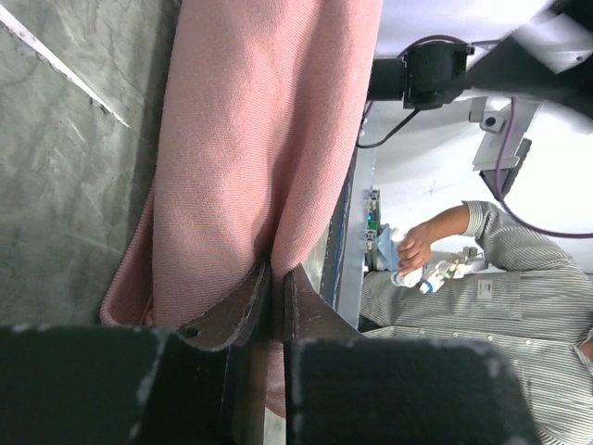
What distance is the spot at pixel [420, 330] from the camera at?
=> 107.8 cm
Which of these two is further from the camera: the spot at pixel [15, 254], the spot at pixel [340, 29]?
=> the spot at pixel [340, 29]
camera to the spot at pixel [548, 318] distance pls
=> 87.6 cm
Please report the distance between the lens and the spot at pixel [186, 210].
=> 11.6 cm
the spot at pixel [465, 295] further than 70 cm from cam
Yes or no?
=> yes
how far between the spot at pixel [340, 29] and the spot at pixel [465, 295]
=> 102.7 cm
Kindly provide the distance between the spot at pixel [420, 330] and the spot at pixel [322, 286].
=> 77.3 cm
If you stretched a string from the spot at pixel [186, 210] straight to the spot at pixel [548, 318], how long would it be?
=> 103.0 cm
